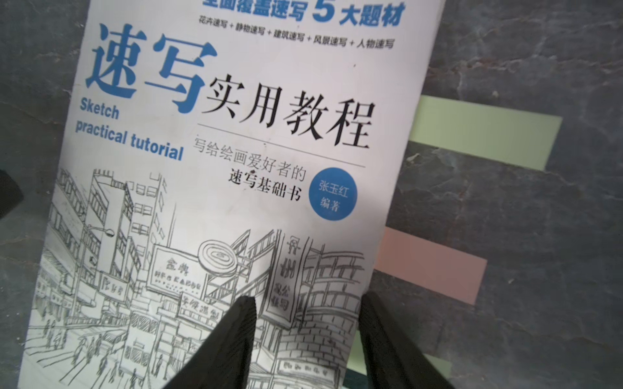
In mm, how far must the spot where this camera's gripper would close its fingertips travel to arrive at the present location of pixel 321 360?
35

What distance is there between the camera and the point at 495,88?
0.350ft

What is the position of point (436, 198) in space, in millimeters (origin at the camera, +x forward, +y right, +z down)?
(112, 67, 5)

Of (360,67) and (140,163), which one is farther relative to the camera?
(140,163)

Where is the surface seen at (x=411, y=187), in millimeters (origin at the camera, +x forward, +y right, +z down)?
(113, 54, -1)

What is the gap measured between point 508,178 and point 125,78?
211mm

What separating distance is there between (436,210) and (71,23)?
250 mm

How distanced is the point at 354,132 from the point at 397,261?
2.62 inches

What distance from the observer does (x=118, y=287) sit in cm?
12.7

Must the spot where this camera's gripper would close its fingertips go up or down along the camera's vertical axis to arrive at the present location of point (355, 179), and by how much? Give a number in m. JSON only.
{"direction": "up", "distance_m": 0.055}

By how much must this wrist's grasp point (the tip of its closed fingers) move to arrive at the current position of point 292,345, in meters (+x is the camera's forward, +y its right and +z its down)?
(0.018, -0.008, 0.025)

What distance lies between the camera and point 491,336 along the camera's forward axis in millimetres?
109

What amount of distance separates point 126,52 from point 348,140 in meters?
0.136

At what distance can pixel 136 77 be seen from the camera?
0.405ft

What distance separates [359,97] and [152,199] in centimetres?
12.2

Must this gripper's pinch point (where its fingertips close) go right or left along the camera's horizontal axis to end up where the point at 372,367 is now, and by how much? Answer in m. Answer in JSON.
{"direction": "right", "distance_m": 0.025}

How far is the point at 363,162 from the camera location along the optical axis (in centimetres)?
10.3

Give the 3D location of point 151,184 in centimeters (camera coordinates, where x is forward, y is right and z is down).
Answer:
(12.2, -8.7, -0.2)

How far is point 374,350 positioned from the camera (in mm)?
81

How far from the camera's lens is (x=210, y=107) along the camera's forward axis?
115mm

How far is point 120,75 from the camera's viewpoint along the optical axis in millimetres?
126

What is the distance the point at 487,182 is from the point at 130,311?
205mm

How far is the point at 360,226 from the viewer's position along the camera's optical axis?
0.345 feet
